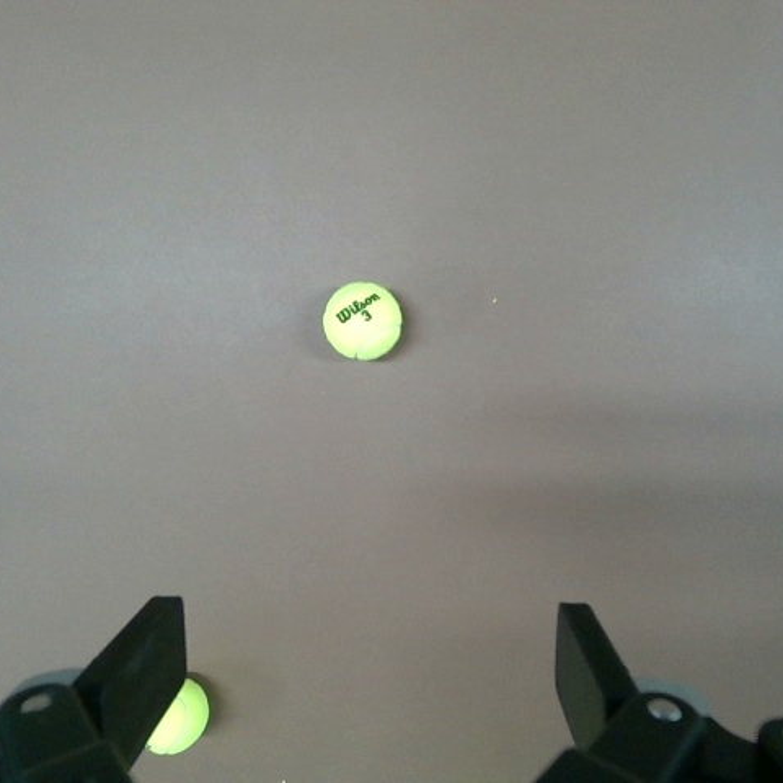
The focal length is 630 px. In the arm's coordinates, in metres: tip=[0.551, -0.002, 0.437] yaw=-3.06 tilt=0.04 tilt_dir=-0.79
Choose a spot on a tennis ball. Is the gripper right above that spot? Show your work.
Tennis ball: pixel (364, 314)
Going straight down, the gripper lands at: (412, 435)
Gap right in the image ~ -0.037 m
Gap up in the image ~ 0.111 m
Image right, in the arm's axes = (cos(yaw), sin(yaw)) = (cos(-3.06), sin(-3.06)) = (-0.997, -0.082)
Image up, in the arm's axes = (-sin(yaw), cos(yaw)) = (0.082, -0.997)
Move = gap right * image right + gap up * image up = -0.037 * (-0.997, -0.082) + 0.111 * (0.082, -0.997) = (0.046, -0.108) m
Target = tip + move = (0.551, -0.002) + (0.046, -0.108) = (0.597, -0.110) m
Distance to move = sqrt(0.046**2 + (-0.108)**2) = 0.117 m
Lined up (within 0.02 m)? 0.117 >= 0.02, so no
